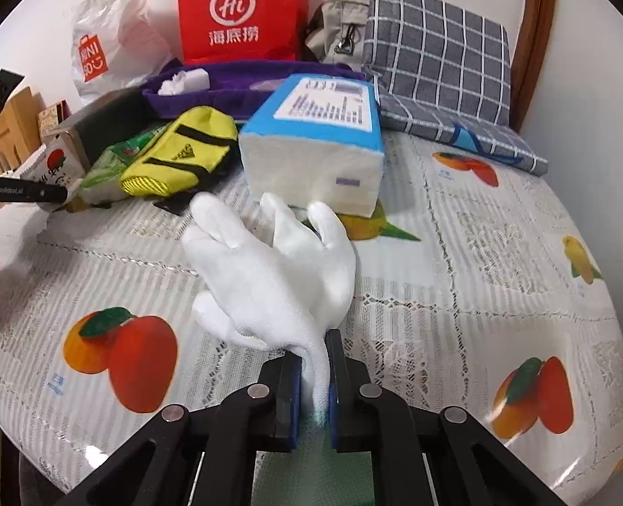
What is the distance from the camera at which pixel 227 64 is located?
40.6 centimetres

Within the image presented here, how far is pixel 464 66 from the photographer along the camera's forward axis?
0.33 metres

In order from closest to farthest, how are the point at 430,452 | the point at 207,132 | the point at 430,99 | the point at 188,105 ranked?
the point at 430,452, the point at 207,132, the point at 188,105, the point at 430,99

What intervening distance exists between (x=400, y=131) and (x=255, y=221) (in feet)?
0.71

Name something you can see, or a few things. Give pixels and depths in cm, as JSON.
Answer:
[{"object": "white fabric glove", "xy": [273, 276], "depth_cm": 11.0}]

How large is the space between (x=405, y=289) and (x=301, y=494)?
121 mm

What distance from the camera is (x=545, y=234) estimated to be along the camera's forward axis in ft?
0.67

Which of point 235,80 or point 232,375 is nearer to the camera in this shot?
point 232,375

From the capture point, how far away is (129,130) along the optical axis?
0.867 feet

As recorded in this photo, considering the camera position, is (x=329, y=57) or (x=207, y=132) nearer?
(x=207, y=132)

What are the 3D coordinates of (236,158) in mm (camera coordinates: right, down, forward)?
(-68, -86, 234)

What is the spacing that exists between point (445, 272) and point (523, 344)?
0.07 m

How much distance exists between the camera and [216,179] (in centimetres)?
21.3

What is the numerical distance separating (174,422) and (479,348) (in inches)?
5.89

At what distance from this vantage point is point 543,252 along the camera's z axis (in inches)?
7.28

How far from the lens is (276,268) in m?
0.11

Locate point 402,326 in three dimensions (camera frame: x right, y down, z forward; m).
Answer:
(0.048, 0.039, 0.136)

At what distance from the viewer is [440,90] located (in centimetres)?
35.1
